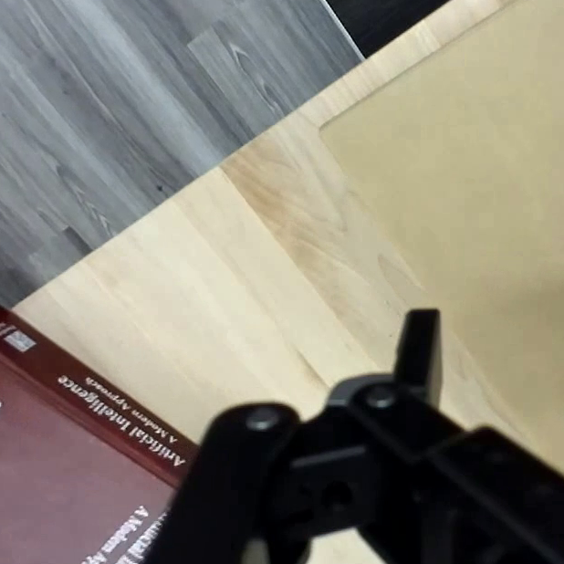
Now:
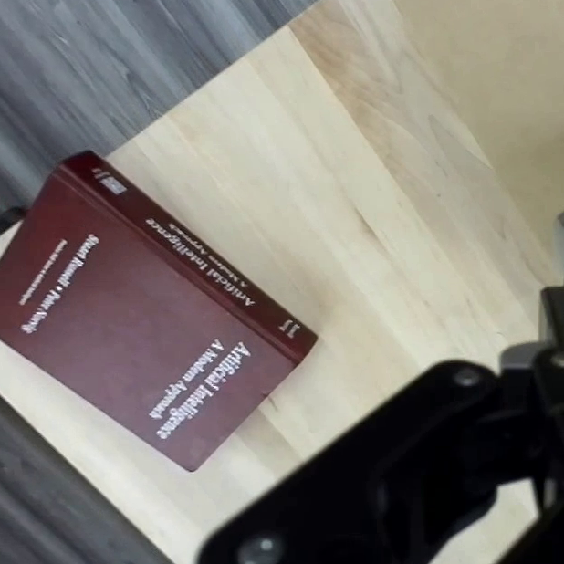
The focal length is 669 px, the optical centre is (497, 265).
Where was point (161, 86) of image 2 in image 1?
[95, 179]
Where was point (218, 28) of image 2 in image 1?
[155, 117]
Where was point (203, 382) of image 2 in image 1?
[126, 553]
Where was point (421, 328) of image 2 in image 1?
hidden
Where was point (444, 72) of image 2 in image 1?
[393, 228]
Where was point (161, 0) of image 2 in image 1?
[93, 91]
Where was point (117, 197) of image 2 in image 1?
[23, 355]
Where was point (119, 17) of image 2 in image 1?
[48, 110]
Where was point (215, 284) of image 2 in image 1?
[139, 445]
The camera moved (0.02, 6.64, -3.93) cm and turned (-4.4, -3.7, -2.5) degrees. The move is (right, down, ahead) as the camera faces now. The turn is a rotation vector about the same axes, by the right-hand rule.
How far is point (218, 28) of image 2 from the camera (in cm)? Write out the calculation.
Same point in image 1: (155, 117)
Lens distortion: small
Without the rotation = (155, 117) rotated by (4.4, 3.7, 2.5) degrees = (209, 54)
Shift in y = 54 - 28 = 26 px
Pixels from centre = 54 - 265 = -211 px
Depth = (focal length * move down - pixels from centre * move ahead) / shift = (669 * 6.64 - (-211) * (-3.93)) / 26 = (4442.16 - 829.23) / 26 = 3612.93 / 26 = 139.0 cm
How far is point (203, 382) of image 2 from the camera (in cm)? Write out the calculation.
Same point in image 1: (126, 553)
Lens distortion: small
Without the rotation = (126, 553) rotated by (4.4, 3.7, 2.5) degrees = (180, 471)
Shift in y = 471 - 382 = 89 px
Pixels from centre = 471 - 265 = 206 px
Depth = (focal length * move down - pixels from centre * move ahead) / shift = (669 * 6.64 - 206 * (-3.93)) / 89 = (4442.16 - (-809.58)) / 89 = 5251.74 / 89 = 59.0 cm
